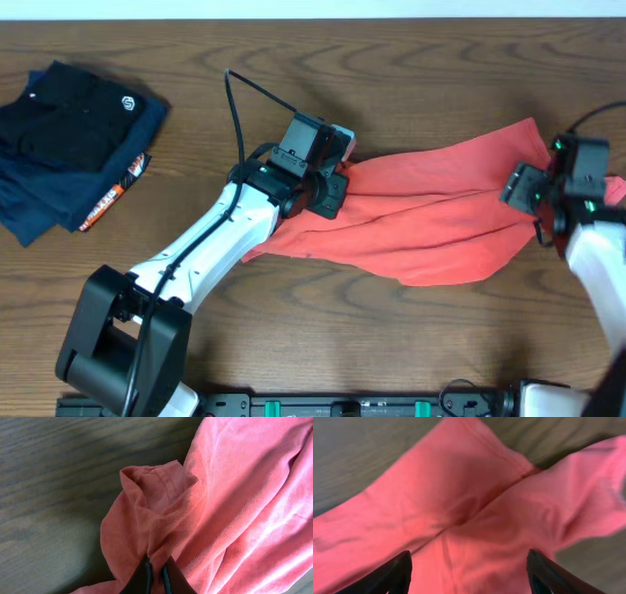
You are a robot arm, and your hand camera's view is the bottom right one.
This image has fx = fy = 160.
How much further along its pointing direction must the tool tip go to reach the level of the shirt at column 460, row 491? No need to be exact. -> 5 in ahead.
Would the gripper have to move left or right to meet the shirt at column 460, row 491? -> Going by the photo, left.
